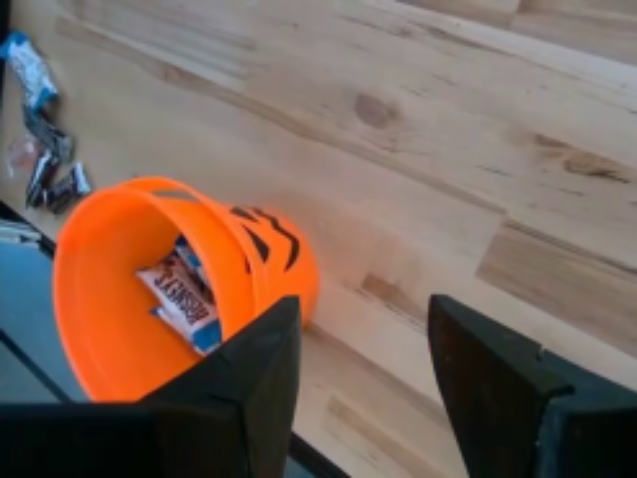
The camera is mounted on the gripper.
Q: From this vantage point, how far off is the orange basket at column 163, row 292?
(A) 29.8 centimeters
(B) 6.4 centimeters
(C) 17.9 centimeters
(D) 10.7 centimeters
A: A
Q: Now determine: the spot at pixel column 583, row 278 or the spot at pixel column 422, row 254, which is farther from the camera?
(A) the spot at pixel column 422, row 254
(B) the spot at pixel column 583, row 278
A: A
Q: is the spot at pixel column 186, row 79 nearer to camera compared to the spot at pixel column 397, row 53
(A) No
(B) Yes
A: A
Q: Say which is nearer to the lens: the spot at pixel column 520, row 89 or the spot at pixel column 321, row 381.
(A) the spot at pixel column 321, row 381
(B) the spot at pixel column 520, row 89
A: B
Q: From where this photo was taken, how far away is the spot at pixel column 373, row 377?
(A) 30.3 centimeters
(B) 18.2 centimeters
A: A
